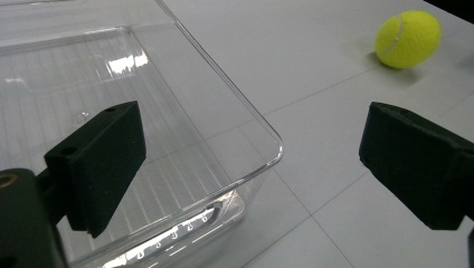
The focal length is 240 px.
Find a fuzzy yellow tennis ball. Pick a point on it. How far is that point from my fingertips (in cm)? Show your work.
Where the fingertips would meet: pixel (247, 123), depth ≈ 10.8 cm
Fuzzy yellow tennis ball: pixel (408, 36), depth ≈ 27.3 cm
Forward = object depth − fingertip depth = 27.3 − 10.8 = 16.5 cm
Right of the fingertips ≈ 19.0 cm
Down from the fingertips ≈ -10.7 cm
Total distance = √(forward² + right² + down²) = √(16.5² + 19.0² + (-10.7)²) = 27.3 cm
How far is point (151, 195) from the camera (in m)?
0.16
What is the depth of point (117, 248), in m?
0.09
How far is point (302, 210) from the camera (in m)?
0.17
